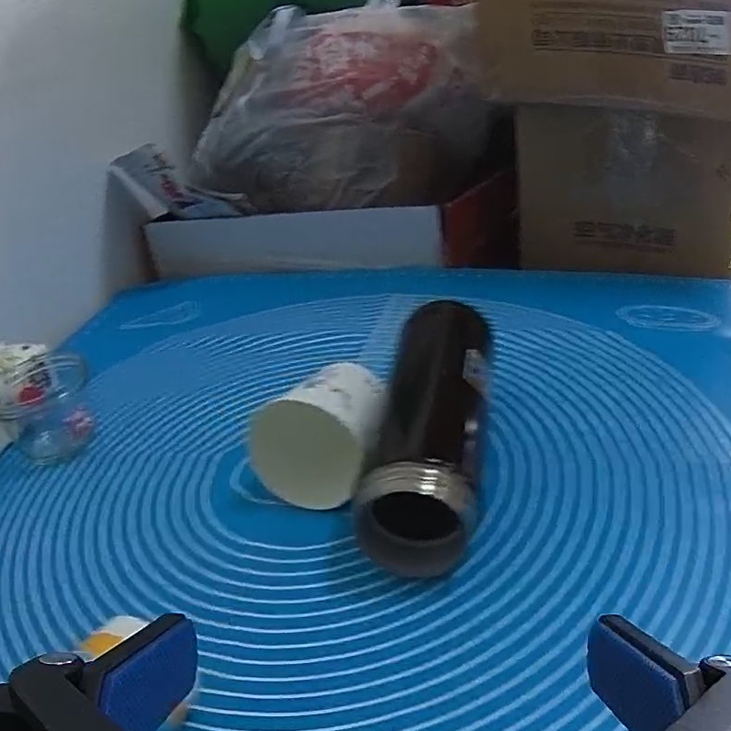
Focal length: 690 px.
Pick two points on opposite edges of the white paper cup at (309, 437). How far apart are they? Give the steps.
Physical span ~ 8.7 cm
Edges: (284, 500), (339, 363)
Apparent span = sqrt((339 - 284)**2 + (500 - 363)**2) = 148 px
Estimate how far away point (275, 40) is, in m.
0.660
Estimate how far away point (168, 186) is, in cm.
64.9
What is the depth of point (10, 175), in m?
0.532
